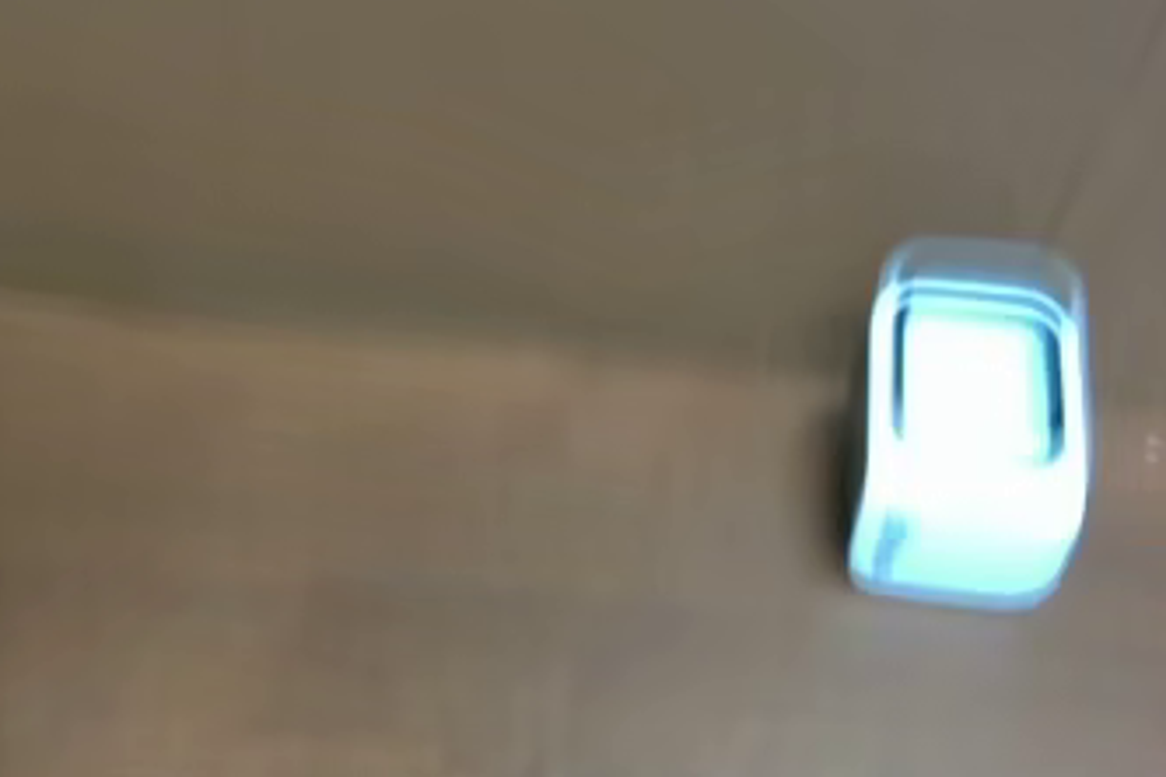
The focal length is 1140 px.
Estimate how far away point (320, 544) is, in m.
0.525
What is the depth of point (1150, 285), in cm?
56.0
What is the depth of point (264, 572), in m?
0.516
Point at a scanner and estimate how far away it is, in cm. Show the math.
Location: (978, 425)
Edges: (867, 412), (1090, 433)
Apparent size = √((1090 − 867)² + (433 − 412)²) = 224 px
True size ≈ 8.9 cm
Depth = focal length × true size / apparent size = 1140 × 8.9 / 224 = 45.3 cm
